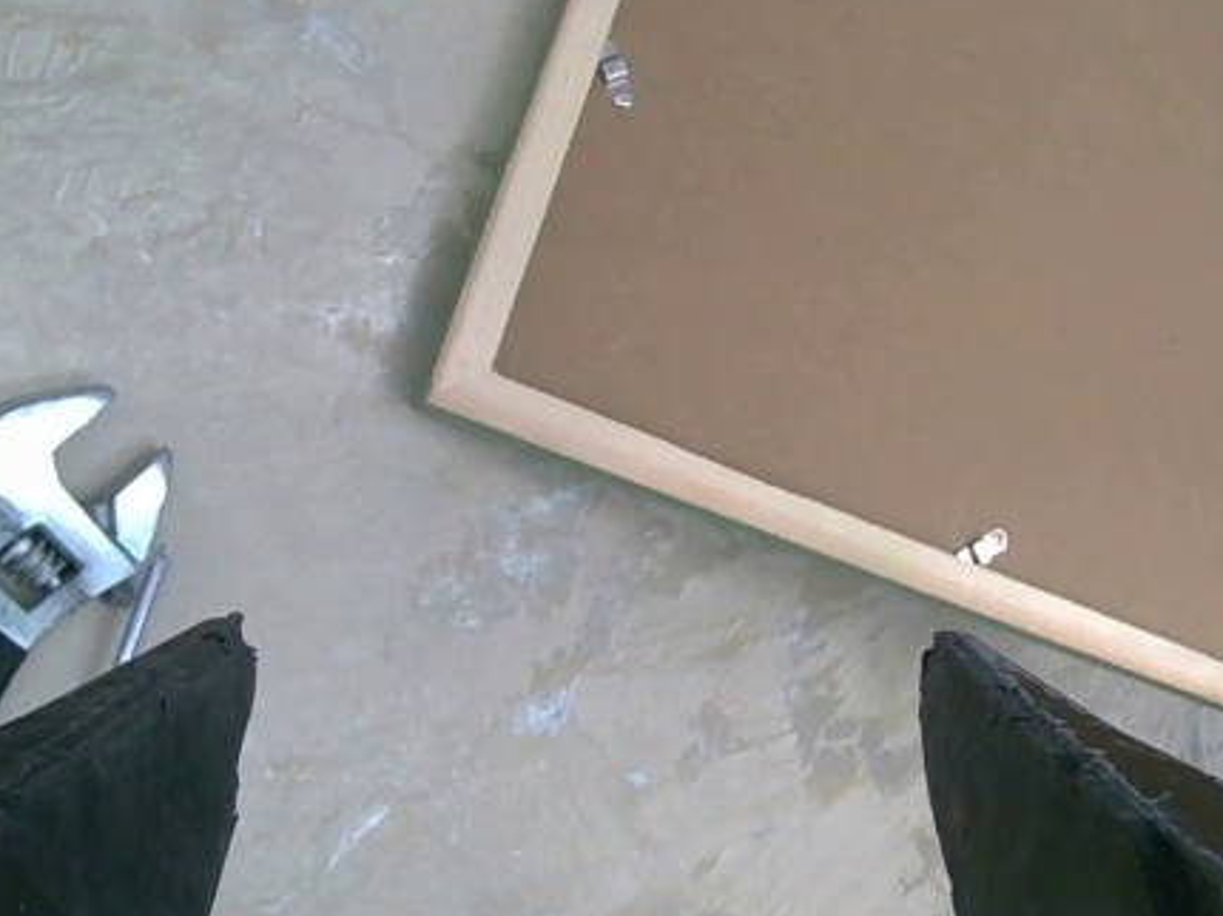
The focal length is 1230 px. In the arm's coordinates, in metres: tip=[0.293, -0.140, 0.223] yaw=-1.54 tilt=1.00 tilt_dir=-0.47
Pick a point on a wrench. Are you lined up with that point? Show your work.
Wrench: pixel (52, 553)
Where the gripper would land if lowered straight down: (145, 538)
Error right in the image ≈ -0.021 m
Error up in the image ≈ -0.002 m
Image right, in the arm's axes = (cos(yaw), sin(yaw)) = (cos(-1.54), sin(-1.54)) = (0.031, -1.000)
Image up, in the arm's axes = (-sin(yaw), cos(yaw)) = (1.000, 0.031)
Move = error right × image right + error up × image up = -0.021 × (0.031, -1.000) + (-0.002) × (1.000, 0.031) = (-0.003, 0.021) m
Goal = tip + move = (0.293, -0.140) + (-0.003, 0.021) = (0.290, -0.119) m
Length of the move = √((-0.003)² + 0.021²) = 0.021 m
Lined up (within 0.02 m)? 0.021 ≥ 0.02, so no
